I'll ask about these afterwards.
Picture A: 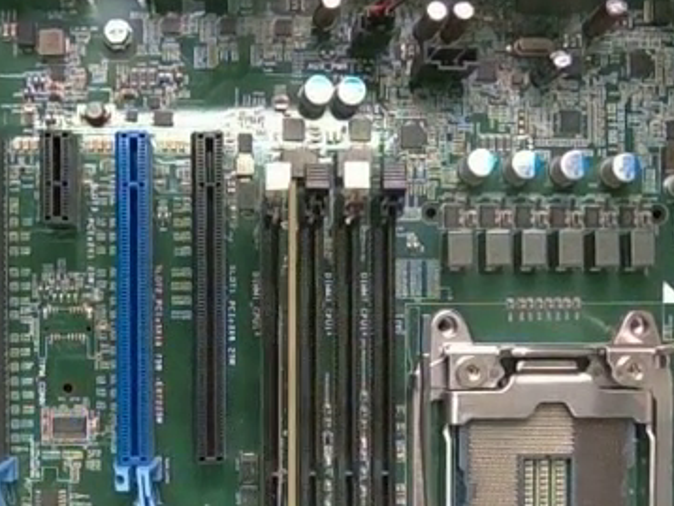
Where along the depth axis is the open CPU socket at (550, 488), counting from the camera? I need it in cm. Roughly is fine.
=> Around 21 centimetres
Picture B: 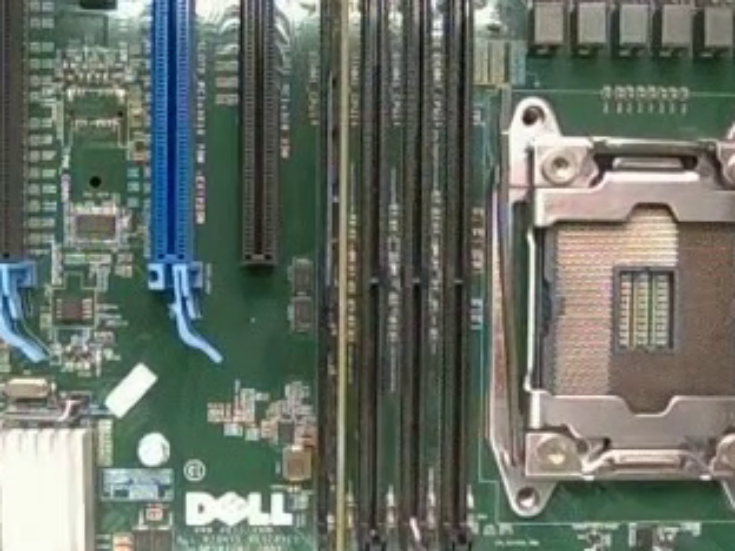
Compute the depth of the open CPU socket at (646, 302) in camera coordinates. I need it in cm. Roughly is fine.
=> Around 23 centimetres
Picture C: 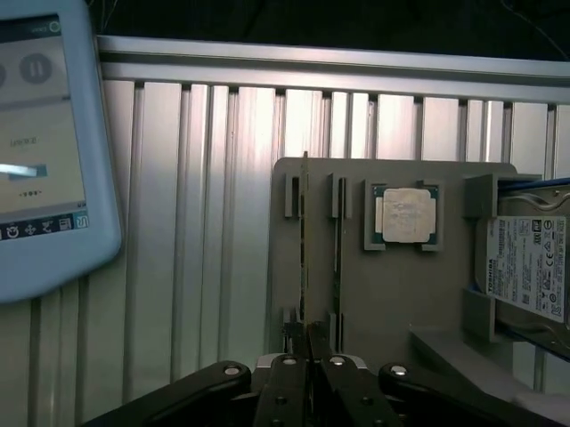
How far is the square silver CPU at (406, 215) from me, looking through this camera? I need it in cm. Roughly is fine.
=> Around 28 centimetres
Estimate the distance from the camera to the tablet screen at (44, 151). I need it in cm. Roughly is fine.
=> Around 26 centimetres
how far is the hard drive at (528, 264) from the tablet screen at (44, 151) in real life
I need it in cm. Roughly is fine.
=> Around 35 centimetres
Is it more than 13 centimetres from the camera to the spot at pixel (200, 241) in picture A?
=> Yep
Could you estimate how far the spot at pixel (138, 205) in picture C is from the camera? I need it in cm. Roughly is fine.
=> Around 29 centimetres
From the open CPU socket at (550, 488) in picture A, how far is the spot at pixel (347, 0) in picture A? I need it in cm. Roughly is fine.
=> Around 15 centimetres
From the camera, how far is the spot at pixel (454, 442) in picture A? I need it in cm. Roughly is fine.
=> Around 21 centimetres
